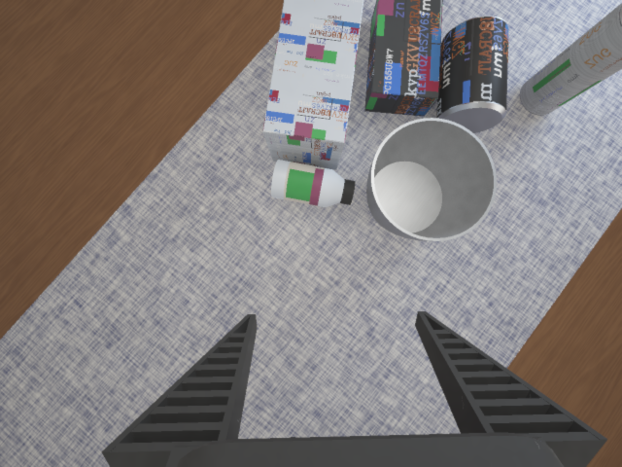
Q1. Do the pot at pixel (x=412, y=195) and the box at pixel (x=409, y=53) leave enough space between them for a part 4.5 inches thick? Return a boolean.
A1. False

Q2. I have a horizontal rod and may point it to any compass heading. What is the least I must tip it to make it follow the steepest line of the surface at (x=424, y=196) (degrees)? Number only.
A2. 0

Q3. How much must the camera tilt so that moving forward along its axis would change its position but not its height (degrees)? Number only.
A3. 84

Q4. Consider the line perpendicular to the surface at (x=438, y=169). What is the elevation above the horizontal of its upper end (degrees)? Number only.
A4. 13

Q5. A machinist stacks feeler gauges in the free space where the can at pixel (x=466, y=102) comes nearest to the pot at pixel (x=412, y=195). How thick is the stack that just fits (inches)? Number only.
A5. 1.4

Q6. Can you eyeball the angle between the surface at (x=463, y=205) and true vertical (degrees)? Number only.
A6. 10

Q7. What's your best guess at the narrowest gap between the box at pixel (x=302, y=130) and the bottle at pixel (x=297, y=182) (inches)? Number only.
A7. 0.2

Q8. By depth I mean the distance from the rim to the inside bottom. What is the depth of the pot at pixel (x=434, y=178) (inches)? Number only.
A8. 3.3

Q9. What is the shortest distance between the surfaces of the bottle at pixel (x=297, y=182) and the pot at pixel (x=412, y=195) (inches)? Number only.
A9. 0.5

